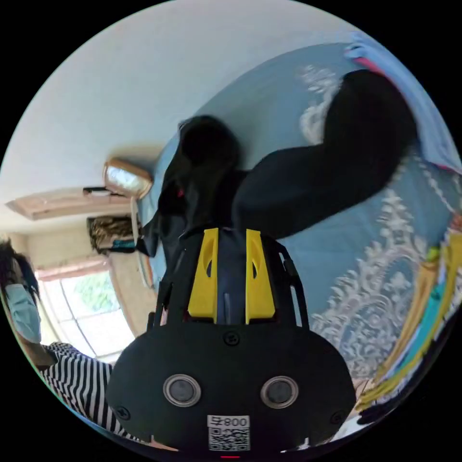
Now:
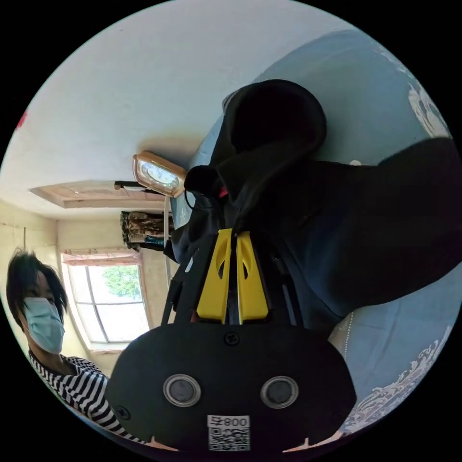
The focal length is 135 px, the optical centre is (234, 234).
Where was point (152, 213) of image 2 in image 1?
[117, 217]
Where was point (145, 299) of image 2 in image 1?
[122, 304]
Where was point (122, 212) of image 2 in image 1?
[88, 218]
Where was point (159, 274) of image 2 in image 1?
[131, 278]
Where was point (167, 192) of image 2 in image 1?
[133, 194]
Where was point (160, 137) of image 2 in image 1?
[128, 149]
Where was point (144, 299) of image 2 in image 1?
[121, 304]
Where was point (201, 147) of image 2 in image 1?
[162, 154]
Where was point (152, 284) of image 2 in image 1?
[125, 288]
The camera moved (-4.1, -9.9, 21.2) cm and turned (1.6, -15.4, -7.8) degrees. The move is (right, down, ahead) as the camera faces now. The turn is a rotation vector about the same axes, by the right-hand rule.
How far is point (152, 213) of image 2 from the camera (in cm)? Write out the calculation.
Match in image 1: (117, 217)
Lens distortion: too large to triangulate
Depth ~ 154.6 cm
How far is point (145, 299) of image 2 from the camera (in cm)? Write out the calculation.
Match in image 1: (122, 304)
Lens distortion: too large to triangulate
Depth ~ 188.3 cm
